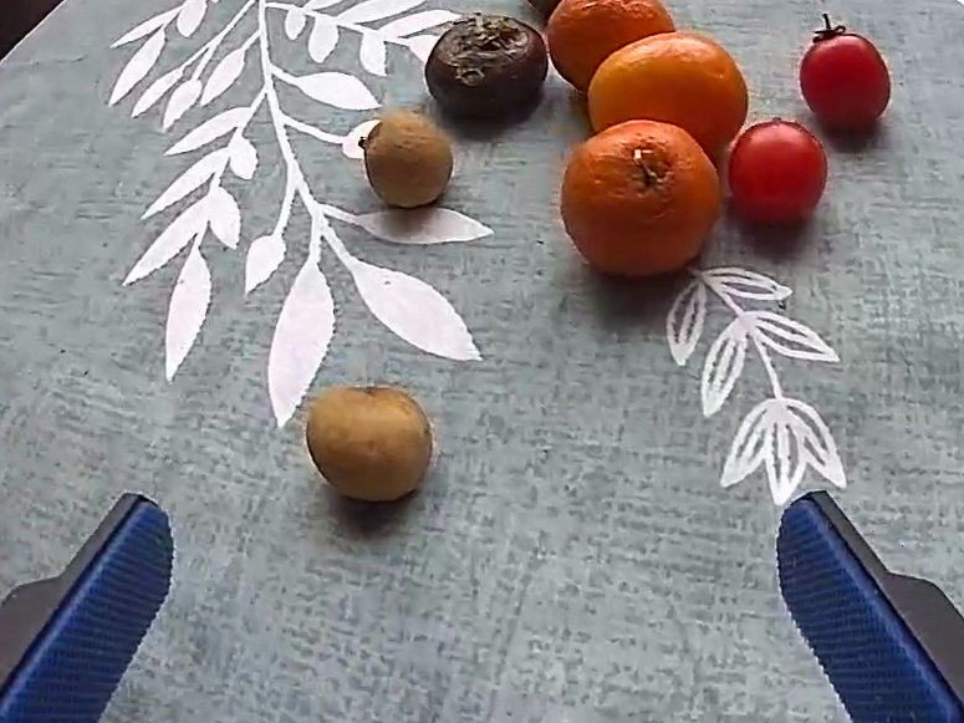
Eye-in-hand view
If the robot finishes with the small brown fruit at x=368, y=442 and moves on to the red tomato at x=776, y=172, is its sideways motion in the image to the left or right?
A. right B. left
A
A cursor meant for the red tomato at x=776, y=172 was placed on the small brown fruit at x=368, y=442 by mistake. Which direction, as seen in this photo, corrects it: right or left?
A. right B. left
A
